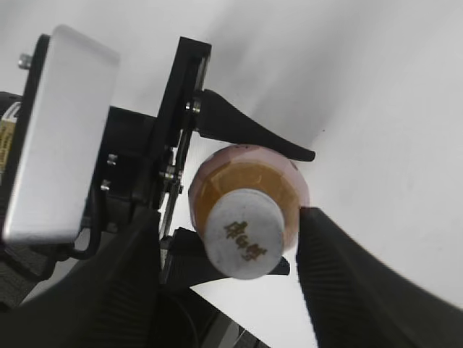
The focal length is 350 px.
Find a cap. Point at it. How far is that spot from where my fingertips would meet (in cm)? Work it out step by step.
Where the fingertips would meet: pixel (229, 235), depth ≈ 12.1 cm
Cap: pixel (244, 224), depth ≈ 12.3 cm
Forward = object depth - fingertip depth = 12.3 - 12.1 = 0.2 cm
Right of the fingertips ≈ 0.5 cm
Down from the fingertips ≈ -0.3 cm
Distance = sqrt(forward^2 + right^2 + down^2) = sqrt(0.2^2 + 0.5^2 + (-0.3)^2) = 0.6 cm
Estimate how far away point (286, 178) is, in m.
0.168
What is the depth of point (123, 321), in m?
0.083
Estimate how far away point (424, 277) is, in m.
0.350
